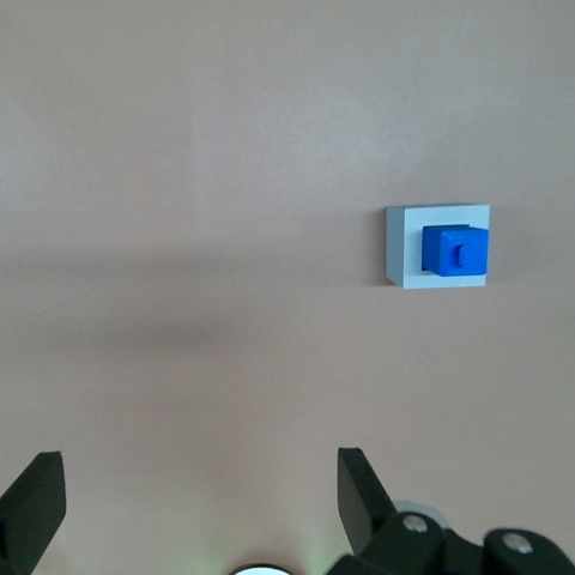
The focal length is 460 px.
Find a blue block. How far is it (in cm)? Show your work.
Position in the image: (453, 248)
Edges: (422, 250), (486, 250)
Apparent span = 486 − 422 = 64 px
Real span ≈ 6.4 cm
Depth = focal length × real span / apparent span = 460 × 6.4 / 64 = 46.0 cm
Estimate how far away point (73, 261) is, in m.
0.627
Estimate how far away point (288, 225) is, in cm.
59.7
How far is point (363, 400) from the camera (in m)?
0.635
